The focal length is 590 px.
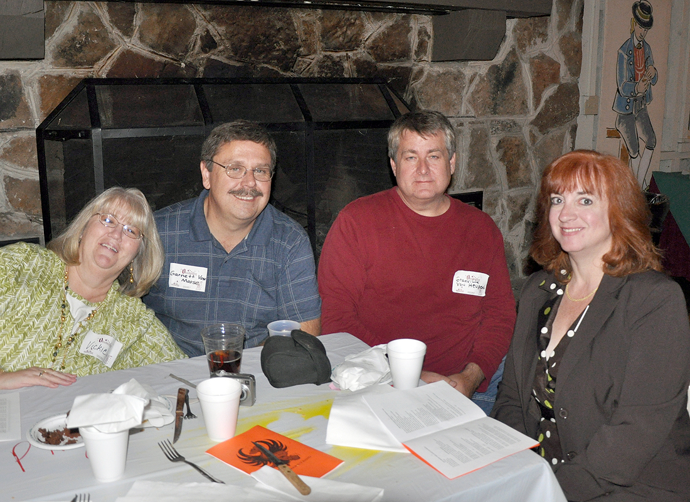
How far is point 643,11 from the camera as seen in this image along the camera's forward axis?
13.3ft

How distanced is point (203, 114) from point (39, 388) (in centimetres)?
162

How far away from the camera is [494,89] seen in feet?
11.9

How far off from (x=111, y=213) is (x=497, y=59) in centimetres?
262

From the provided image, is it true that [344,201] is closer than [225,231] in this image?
No

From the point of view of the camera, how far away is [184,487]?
3.11 feet

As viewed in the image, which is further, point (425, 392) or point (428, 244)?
point (428, 244)

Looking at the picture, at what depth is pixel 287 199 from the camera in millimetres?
2955

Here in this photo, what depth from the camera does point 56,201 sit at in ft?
8.23

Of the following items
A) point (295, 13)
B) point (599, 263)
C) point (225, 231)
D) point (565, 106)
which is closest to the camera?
point (599, 263)

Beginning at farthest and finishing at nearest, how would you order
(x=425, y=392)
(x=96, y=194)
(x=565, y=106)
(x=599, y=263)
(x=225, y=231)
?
(x=565, y=106) > (x=96, y=194) > (x=225, y=231) > (x=599, y=263) > (x=425, y=392)

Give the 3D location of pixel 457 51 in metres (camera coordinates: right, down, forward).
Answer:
(0.64, -1.13, 3.35)

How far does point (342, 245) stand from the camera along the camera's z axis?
6.84 feet

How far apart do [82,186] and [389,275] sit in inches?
53.5

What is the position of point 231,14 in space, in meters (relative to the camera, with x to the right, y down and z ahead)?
(-0.54, -1.13, 2.84)

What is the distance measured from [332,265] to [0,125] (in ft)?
5.06

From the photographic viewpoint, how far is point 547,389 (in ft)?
4.99

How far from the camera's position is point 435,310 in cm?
208

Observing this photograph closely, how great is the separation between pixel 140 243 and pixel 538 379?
123 cm

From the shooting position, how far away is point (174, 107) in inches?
104

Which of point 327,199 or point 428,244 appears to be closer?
point 428,244

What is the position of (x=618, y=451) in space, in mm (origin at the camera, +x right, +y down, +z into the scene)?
(608, 445, 1318)

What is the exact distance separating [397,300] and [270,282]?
17.6 inches
